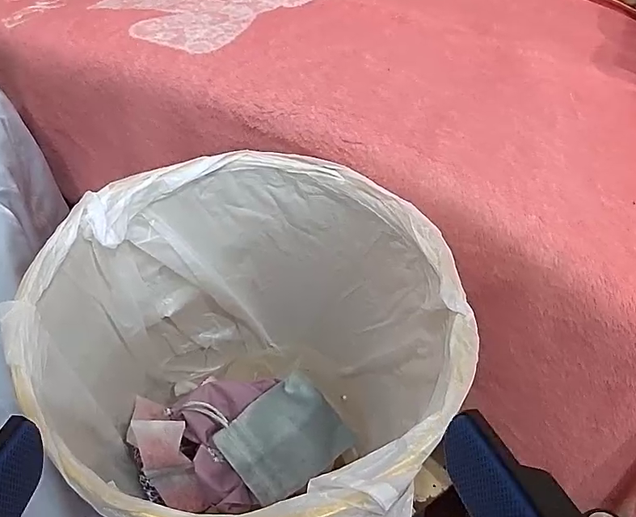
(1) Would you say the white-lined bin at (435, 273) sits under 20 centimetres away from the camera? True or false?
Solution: False.
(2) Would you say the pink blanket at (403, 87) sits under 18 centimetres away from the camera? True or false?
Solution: False.
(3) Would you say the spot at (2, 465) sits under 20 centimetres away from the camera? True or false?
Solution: True.
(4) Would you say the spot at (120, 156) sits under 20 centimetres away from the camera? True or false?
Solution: False.
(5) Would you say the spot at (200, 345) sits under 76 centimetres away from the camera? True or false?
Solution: True.
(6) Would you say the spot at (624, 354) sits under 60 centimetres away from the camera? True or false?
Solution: True.
